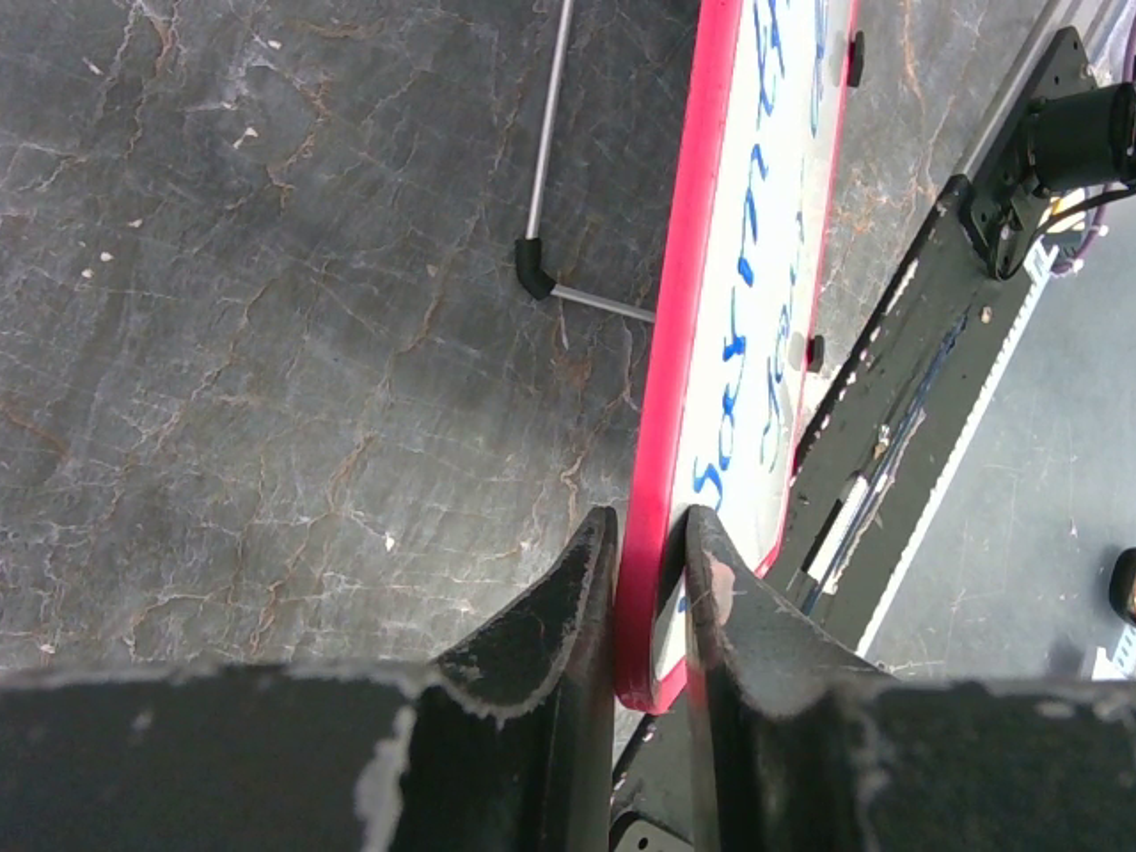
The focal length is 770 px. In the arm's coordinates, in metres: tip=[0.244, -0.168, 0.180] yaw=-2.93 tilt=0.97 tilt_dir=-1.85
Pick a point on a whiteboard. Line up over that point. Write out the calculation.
Whiteboard: at (707, 347)
Where the gripper would land: (391, 453)
Offset right in the image ≈ 0.000 m
Offset up in the image ≈ 0.034 m
Image right, in the arm's axes = (cos(yaw), sin(yaw)) = (cos(-2.93), sin(-2.93)) = (-0.978, -0.210)
Image up, in the arm's axes = (-sin(yaw), cos(yaw)) = (0.210, -0.978)
Move = offset right × image right + offset up × image up = 0.000 × (-0.978, -0.210) + 0.034 × (0.210, -0.978) = (0.007, -0.033) m
New position = tip + move = (0.244, -0.168) + (0.007, -0.033) = (0.251, -0.201) m
Distance to move = √(0.007² + (-0.033)²) = 0.034 m
Lined up to begin with (within 0.02 m)? 0.034 ≥ 0.02, so no
